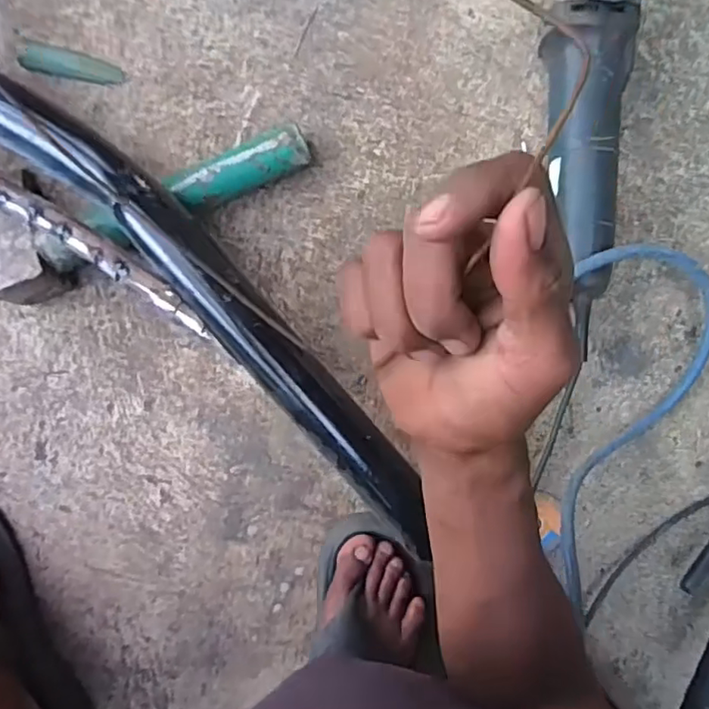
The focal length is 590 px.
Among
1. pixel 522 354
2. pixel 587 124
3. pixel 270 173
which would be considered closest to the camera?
pixel 522 354

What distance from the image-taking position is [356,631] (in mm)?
462

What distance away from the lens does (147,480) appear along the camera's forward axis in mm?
532

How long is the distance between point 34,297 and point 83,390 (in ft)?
0.263

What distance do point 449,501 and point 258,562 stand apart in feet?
1.019

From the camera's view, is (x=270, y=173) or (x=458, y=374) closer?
(x=458, y=374)

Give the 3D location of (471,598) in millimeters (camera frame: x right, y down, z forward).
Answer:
(64, 133, 300)

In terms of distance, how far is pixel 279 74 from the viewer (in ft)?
1.686

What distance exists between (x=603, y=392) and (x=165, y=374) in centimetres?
38.1

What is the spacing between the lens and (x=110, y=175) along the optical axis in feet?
1.461

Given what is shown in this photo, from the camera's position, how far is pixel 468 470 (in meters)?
0.250

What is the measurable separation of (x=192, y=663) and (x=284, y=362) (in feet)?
1.006

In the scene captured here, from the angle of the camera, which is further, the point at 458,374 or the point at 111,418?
the point at 111,418

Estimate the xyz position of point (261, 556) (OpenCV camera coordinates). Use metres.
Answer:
(-0.079, 0.183, 0.528)

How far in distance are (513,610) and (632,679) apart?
0.349 m

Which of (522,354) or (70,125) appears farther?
(70,125)

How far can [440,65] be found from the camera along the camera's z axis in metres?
0.504

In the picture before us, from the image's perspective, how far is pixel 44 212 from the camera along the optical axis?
454 mm

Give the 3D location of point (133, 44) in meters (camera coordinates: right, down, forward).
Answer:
(-0.164, -0.235, 0.521)

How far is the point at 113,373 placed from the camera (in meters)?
0.529

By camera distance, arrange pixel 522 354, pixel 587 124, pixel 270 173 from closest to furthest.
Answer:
1. pixel 522 354
2. pixel 587 124
3. pixel 270 173

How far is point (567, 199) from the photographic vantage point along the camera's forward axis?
1.504ft

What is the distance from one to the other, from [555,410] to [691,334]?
14.4cm
